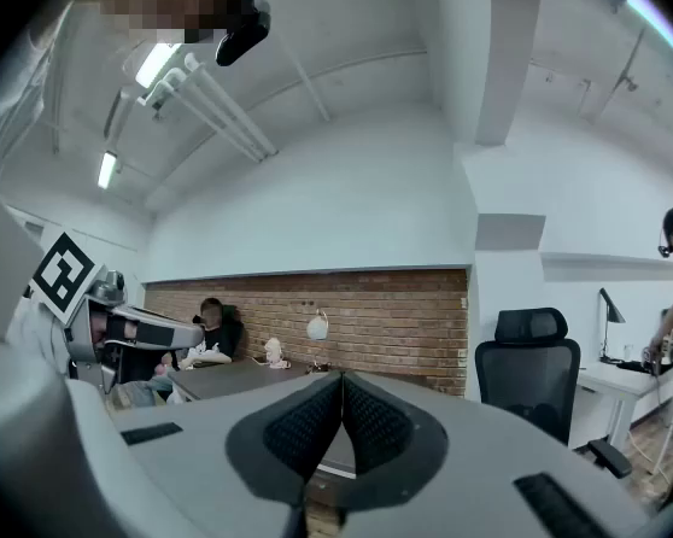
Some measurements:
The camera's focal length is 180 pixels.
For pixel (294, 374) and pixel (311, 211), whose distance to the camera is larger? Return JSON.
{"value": "pixel (311, 211)"}

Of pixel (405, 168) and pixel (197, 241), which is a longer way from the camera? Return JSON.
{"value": "pixel (197, 241)"}

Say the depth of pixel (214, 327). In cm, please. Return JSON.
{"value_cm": 136}

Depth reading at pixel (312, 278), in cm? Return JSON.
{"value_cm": 139}

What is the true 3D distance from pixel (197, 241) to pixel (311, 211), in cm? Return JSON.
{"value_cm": 170}

